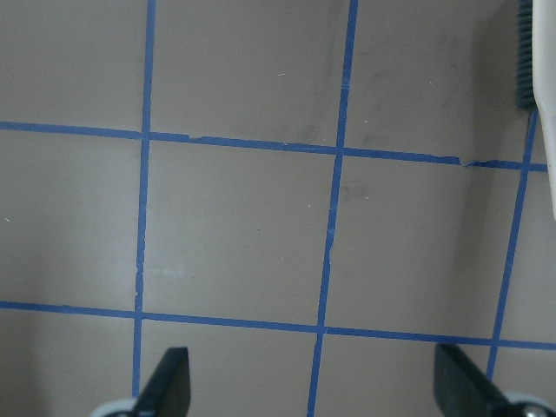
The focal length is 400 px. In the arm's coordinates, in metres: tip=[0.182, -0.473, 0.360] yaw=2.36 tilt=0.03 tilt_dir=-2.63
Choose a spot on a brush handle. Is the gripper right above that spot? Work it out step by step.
Brush handle: pixel (541, 87)
Going straight down, the gripper lands at: (289, 232)
Offset right in the picture ≈ 0.282 m
Offset up in the picture ≈ 0.163 m
Picture right, in the arm's axes = (cos(yaw), sin(yaw)) = (cos(2.36), sin(2.36)) = (-0.710, 0.704)
Picture up, in the arm's axes = (-sin(yaw), cos(yaw)) = (-0.704, -0.710)
Move = offset right × picture right + offset up × picture up = 0.282 × (-0.710, 0.704) + 0.163 × (-0.704, -0.710) = (-0.315, 0.083) m
Goal = tip + move = (0.182, -0.473) + (-0.315, 0.083) = (-0.133, -0.390) m
Distance to move = √((-0.315)² + 0.083²) = 0.326 m
Lined up (within 0.02 m)? 0.326 ≥ 0.02, so no
